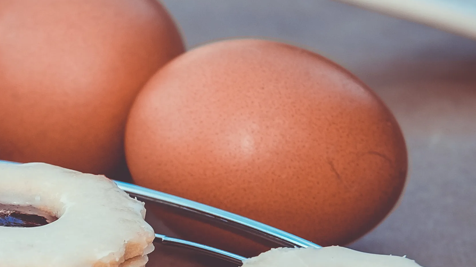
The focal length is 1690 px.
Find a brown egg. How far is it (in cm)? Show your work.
Location: (267, 141)
Edges: (130, 111), (405, 175)
Apparent size = √((405 - 130)² + (175 - 111)²) = 282 px
True size ≈ 5.8 cm
Distance = focal length × true size / apparent size = 1690 × 5.8 / 282 = 34.8 cm
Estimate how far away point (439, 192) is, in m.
0.40
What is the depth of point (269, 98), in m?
0.34
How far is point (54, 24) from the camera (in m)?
0.38
